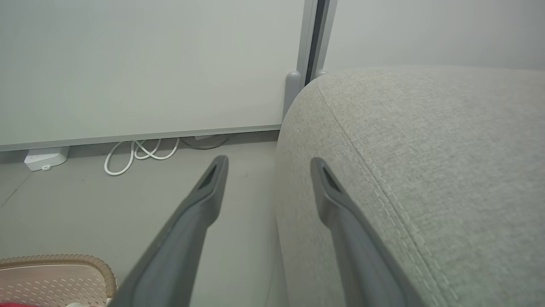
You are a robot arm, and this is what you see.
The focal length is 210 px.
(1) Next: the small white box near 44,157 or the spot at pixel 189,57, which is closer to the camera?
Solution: spot at pixel 189,57
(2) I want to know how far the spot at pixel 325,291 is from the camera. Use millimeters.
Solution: 146
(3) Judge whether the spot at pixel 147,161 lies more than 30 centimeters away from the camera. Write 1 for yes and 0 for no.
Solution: 1
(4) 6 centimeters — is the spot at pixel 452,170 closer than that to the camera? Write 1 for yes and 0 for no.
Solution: 0
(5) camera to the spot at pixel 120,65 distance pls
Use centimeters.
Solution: 44.5
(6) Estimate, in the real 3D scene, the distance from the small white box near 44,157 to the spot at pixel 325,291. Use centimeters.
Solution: 78.6
